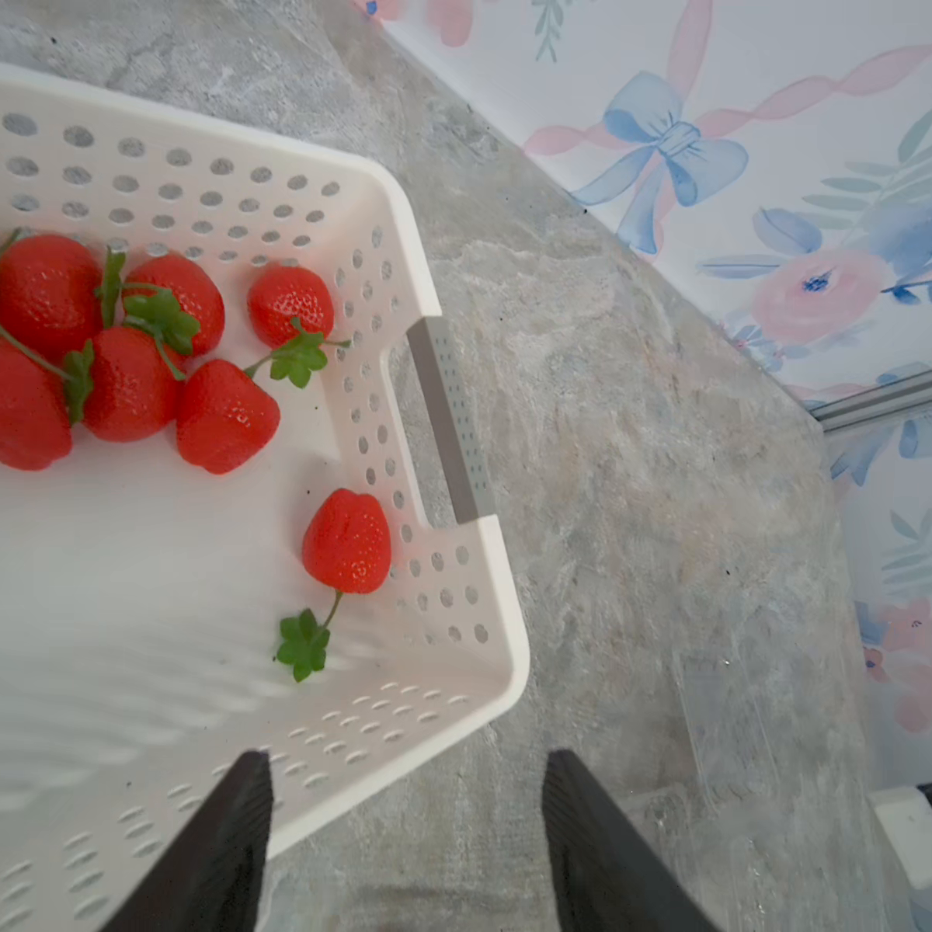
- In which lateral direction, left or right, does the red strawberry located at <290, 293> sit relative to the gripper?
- left
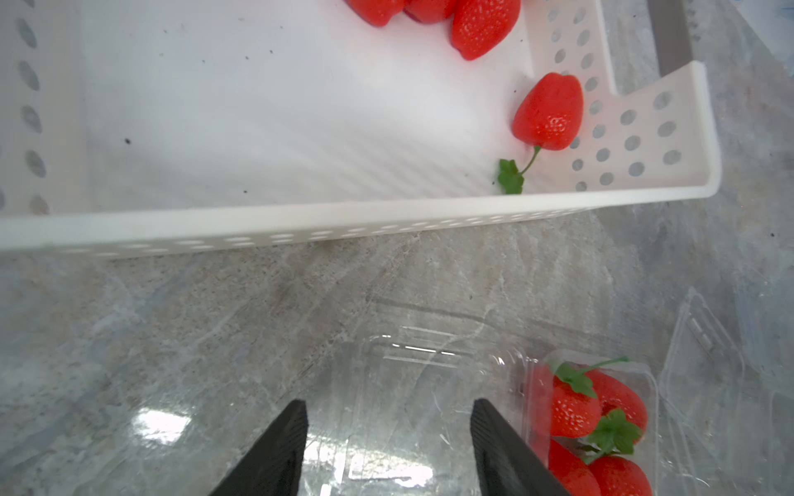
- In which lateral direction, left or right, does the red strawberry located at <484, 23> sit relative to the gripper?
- right
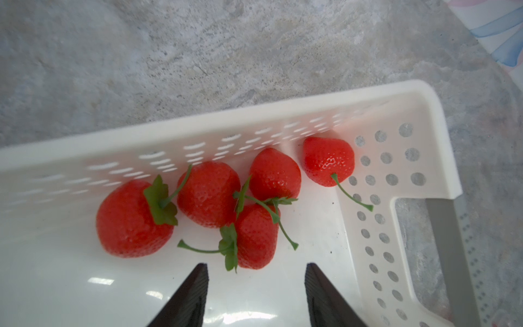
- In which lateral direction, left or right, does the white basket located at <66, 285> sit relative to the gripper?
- left
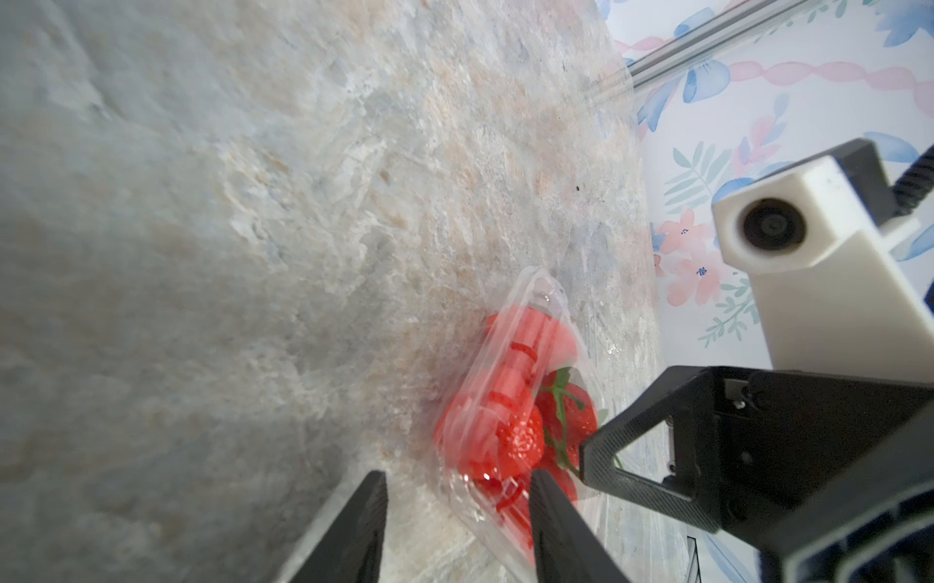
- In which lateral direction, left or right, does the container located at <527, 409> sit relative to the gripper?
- right
